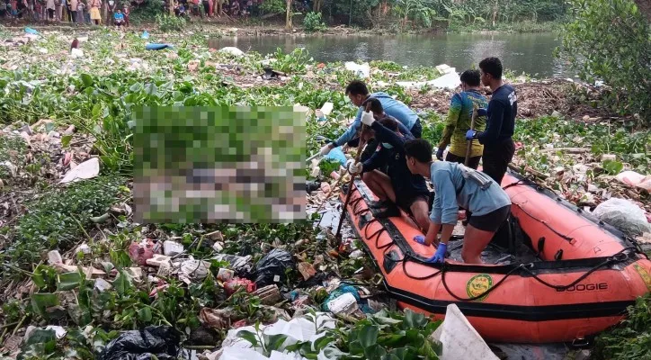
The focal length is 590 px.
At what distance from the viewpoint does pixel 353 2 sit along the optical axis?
98.5 ft

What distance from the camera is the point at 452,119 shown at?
199 inches

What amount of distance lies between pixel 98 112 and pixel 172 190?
233cm

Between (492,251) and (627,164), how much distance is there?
278 centimetres

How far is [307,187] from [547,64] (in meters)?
15.9

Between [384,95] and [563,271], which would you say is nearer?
[563,271]

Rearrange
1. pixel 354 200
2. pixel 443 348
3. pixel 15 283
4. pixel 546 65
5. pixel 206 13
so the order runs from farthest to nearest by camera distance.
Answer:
pixel 206 13 → pixel 546 65 → pixel 354 200 → pixel 15 283 → pixel 443 348

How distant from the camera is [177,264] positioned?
14.3 ft

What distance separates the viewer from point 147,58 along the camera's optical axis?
43.5ft

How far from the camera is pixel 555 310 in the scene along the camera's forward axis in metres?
3.35

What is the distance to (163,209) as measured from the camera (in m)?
4.78

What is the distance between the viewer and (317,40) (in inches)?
991

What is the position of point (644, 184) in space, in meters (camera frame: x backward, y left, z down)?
(-5.70, -3.11, 0.04)

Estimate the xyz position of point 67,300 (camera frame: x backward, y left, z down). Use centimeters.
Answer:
(-384, 169, 79)

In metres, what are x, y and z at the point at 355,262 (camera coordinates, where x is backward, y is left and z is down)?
(-4.58, -0.24, 0.64)

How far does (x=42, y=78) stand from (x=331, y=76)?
18.3 ft

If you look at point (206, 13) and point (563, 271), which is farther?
point (206, 13)

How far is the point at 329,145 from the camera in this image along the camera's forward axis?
210 inches

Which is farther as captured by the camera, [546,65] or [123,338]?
[546,65]

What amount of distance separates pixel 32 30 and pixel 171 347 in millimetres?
17626

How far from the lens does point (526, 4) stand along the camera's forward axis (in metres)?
35.2

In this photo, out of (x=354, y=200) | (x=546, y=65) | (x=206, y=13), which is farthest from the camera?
(x=206, y=13)

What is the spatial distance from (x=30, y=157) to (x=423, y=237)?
4.23 m
